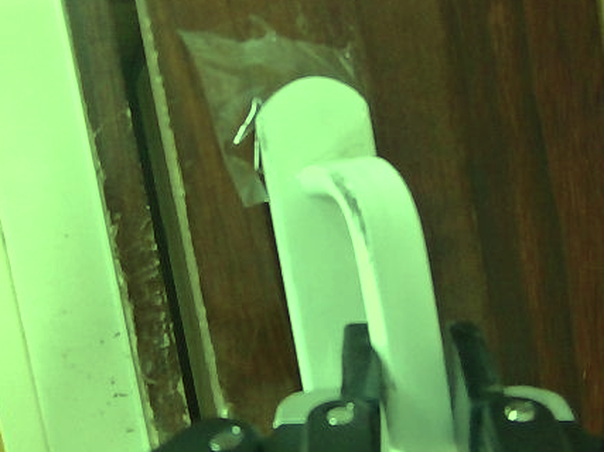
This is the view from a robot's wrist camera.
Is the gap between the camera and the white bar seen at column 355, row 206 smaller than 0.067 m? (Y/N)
N.
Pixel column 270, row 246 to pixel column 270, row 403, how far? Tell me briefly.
0.040 m
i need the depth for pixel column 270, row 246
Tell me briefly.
It's about 0.169 m away.
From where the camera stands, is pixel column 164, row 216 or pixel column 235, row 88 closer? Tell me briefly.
The closer one is pixel column 235, row 88.
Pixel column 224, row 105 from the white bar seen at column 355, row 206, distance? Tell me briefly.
0.046 m
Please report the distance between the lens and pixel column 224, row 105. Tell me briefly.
I'd estimate 0.164 m.
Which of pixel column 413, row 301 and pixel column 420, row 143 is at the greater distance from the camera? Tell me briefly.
Pixel column 420, row 143 is further.
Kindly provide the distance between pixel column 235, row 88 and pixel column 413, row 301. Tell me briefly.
The distance is about 0.069 m.
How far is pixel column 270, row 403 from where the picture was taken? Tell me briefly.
Maybe 0.171 m.
